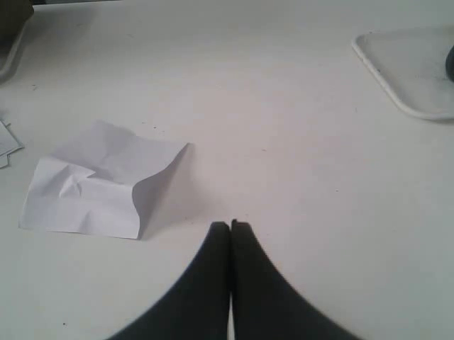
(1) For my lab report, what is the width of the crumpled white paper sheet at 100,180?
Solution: roughly 109 mm
